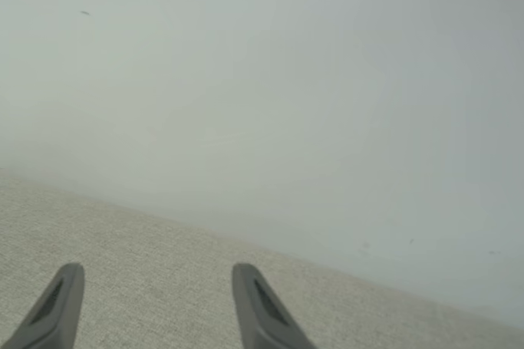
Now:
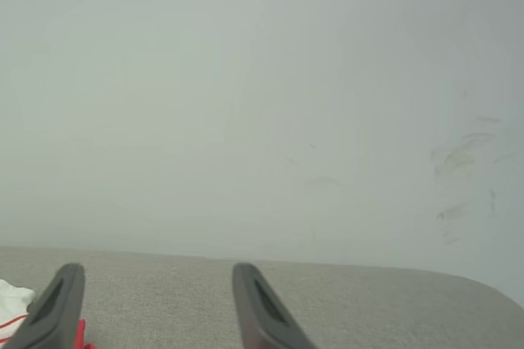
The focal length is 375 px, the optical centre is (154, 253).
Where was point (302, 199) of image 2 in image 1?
out of view
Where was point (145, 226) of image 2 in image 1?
[358, 223]
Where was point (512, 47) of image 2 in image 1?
out of view
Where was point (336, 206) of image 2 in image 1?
out of view
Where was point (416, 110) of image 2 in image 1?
out of view
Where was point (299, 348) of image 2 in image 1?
on the gripper
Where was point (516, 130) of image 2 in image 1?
out of view
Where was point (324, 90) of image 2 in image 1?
out of view
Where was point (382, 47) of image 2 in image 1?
out of view
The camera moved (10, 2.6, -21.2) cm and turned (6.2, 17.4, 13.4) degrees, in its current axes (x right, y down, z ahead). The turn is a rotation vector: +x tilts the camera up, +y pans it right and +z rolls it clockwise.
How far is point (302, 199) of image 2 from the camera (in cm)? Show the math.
Same point in image 1: out of view, so can't triangulate
Estimated depth ≈ 60.0 cm
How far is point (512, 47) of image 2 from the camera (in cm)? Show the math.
Same point in image 1: out of view, so can't triangulate
Estimated depth ≈ 46.0 cm
